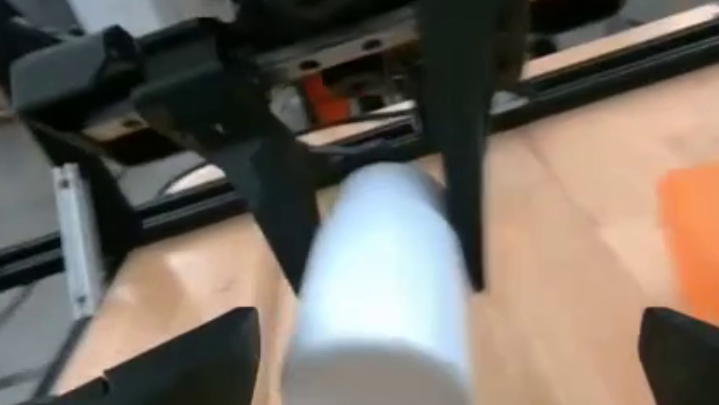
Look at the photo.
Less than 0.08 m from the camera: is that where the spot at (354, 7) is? No
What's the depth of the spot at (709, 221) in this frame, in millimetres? 267 mm
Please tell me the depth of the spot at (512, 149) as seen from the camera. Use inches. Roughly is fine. 20 in
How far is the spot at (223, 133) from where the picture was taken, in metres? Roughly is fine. 0.17 m
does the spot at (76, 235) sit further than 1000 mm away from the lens No
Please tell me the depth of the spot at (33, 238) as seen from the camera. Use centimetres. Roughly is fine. 64 cm
